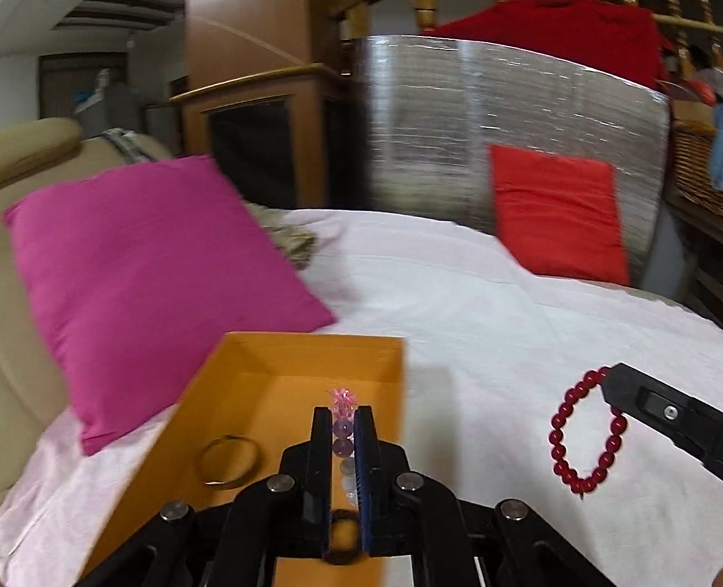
Prompt: Which is nearest the camera out of the magenta square cushion seen at [155, 287] and the silver foil panel seen at [504, 99]?
A) the silver foil panel B) the magenta square cushion
Response: B

Prompt: Which is nearest the camera out of the open orange cardboard box seen at [316, 359] and the red cushion seen at [559, 210]?
A) the open orange cardboard box B) the red cushion
Response: A

Prompt: Which is nearest the camera out of the bed seen at [476, 293] and point [421, 361]?
A) the bed seen at [476, 293] B) point [421, 361]
Response: B

Prompt: Which is nearest the camera out of point [355, 42] and point [216, 525]?
A) point [216, 525] B) point [355, 42]
Response: A

Prompt: Which is nearest the camera out of point [456, 468] and point [213, 83]?
A) point [213, 83] B) point [456, 468]
Response: B

Prompt: Please give distance of point [213, 83] from the silver foil panel seen at [504, 99].
A) 16.2 in B) 32.3 in
Response: B

Prompt: If I drew a straight line from the magenta square cushion seen at [155, 287] to the open orange cardboard box seen at [316, 359], how long would it be?
A) 14.7 in B) 7.9 in
Response: B

